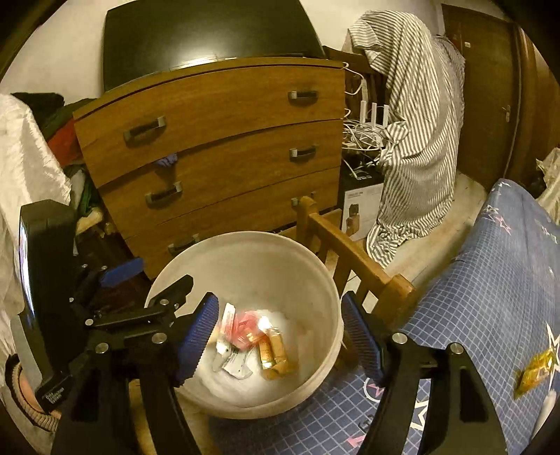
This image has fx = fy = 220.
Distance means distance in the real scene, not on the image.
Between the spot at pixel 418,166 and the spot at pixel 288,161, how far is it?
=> Around 71.0 centimetres.
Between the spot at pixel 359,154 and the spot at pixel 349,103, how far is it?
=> Around 36.8 centimetres.
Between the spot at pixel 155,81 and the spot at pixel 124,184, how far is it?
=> Around 26.4 centimetres.
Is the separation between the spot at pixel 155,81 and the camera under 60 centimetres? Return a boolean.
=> true
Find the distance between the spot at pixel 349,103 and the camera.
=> About 93.5 centimetres from the camera.
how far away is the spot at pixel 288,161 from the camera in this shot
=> Roughly 64.6 centimetres from the viewpoint.
